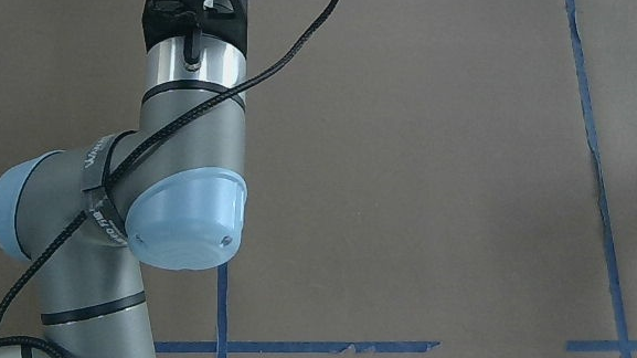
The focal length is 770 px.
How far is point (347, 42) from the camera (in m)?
0.87
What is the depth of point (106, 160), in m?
0.54
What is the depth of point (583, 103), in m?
0.85
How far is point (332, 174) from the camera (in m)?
0.82
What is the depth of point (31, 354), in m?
0.53
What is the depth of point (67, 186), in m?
0.53
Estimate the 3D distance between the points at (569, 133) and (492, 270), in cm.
17.3
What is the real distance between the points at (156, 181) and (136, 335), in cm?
12.4
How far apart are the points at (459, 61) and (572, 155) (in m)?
0.15
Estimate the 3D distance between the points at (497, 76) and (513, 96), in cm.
2.8
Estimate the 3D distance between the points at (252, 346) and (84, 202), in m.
0.32
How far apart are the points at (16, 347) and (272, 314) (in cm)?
30.1
